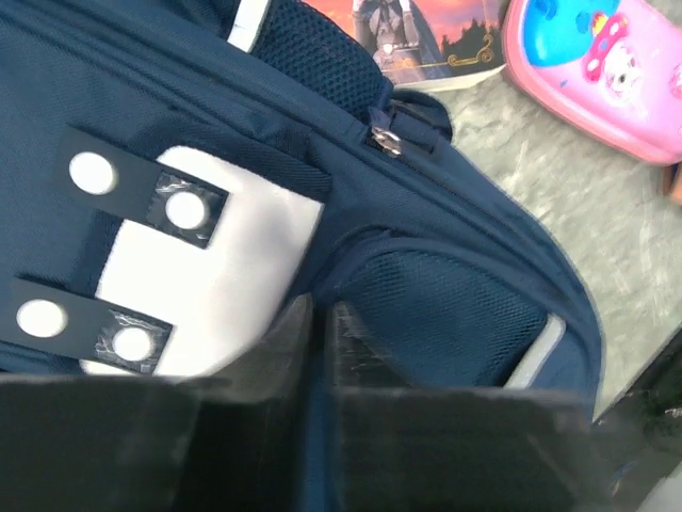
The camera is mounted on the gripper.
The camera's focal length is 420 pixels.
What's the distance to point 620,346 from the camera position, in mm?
399 mm
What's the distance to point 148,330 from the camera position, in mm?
163 mm
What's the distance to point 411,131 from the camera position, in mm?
185 mm
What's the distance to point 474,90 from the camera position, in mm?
319 mm
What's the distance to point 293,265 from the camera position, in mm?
175 mm
